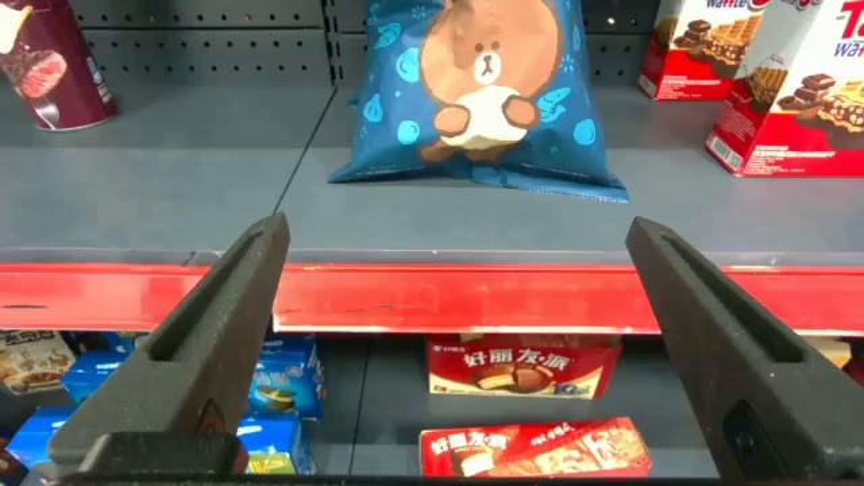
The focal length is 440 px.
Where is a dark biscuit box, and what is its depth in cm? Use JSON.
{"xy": [559, 366], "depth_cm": 59.8}
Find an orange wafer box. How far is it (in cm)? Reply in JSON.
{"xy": [706, 29], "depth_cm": 40.1}
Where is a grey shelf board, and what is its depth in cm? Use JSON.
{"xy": [766, 218], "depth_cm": 28.1}
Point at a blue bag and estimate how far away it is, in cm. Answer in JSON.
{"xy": [478, 110], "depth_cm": 27.1}
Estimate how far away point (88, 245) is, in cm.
26.9
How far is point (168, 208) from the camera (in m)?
0.30
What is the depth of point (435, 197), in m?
0.31
